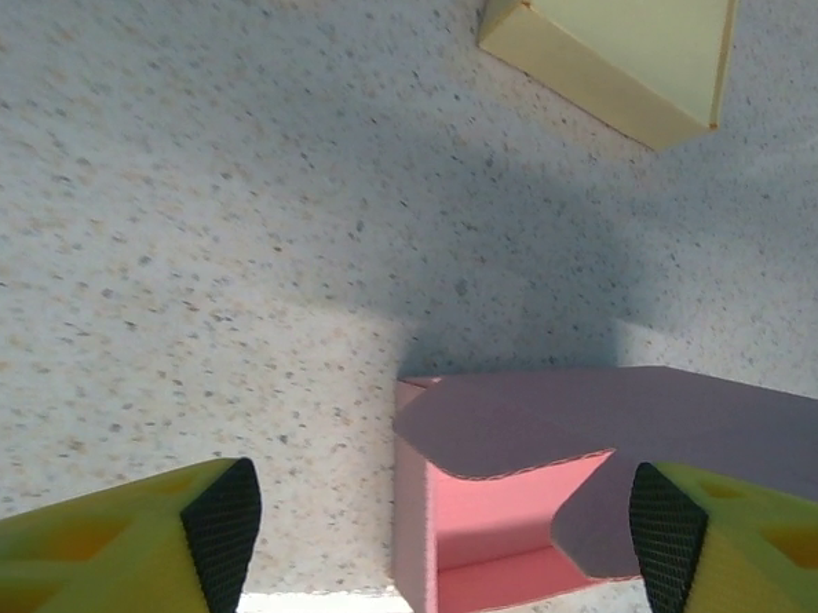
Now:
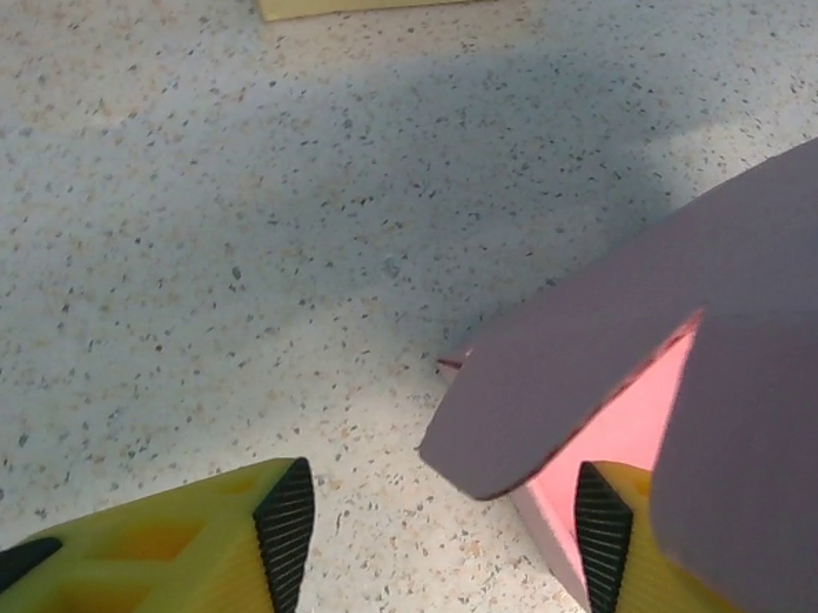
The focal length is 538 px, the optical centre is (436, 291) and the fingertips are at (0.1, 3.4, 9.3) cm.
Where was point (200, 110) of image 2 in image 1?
[397, 83]
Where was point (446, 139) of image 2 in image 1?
[543, 217]
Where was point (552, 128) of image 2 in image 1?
[609, 253]
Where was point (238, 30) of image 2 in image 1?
[455, 39]
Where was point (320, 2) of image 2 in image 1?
[523, 61]
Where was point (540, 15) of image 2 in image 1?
[645, 167]
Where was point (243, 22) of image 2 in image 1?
[461, 35]
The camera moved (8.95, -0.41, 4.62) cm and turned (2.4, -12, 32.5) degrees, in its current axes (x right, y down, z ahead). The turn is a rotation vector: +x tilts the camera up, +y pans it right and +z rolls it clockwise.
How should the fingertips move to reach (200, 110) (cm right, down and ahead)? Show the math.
Match in image 1: (397, 83)
Lens distortion: small
With the camera's turn undone = (397, 83) rotated by (-2.4, 12, -32.5) degrees = (407, 131)
Disparity in x = 407 - 200 = 207 px
Pixels from centre = 407 - 436 = -29 px
Depth = (focal length × move right - pixels from centre × move ahead) / disparity = (538 × 8.95 - (-29) × 4.62) / 207 = (4815.1 - (-133.98)) / 207 = 4949.08 / 207 = 23.9 cm
Right of the camera = (x - centre x) × depth / focal length = (200 - 436) × 23.9 / 538 = -10.5 cm
Down from the camera = (y - centre y) × depth / focal length = (110 - 291) × 23.9 / 538 = -8.0 cm
Offset = (right, down, depth) - fingertips = (-10.5, -8.0, 23.9) - (0.1, 3.4, 9.3) = (-10.6, -11.4, 14.6) cm
If I closed now, would that point be between the fingertips? no
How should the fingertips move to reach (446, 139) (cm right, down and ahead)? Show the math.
Match in image 1: (543, 217)
Lens distortion: small
With the camera's turn undone = (543, 217) rotated by (-2.4, 12, -32.5) degrees = (605, 155)
Disparity in x = 605 - 446 = 159 px
Pixels from centre = 605 - 436 = 169 px
Depth = (focal length × move right - pixels from centre × move ahead) / disparity = (538 × 8.95 - 169 × 4.62) / 159 = (4815.1 - 780.78) / 159 = 4034.32 / 159 = 25.4 cm
Right of the camera = (x - centre x) × depth / focal length = (446 - 436) × 25.4 / 538 = 0.5 cm
Down from the camera = (y - centre y) × depth / focal length = (139 - 291) × 25.4 / 538 = -7.2 cm
Offset = (right, down, depth) - fingertips = (0.5, -7.2, 25.4) - (0.1, 3.4, 9.3) = (0.4, -10.6, 16.1) cm
If I closed now, would that point be between the fingertips? no
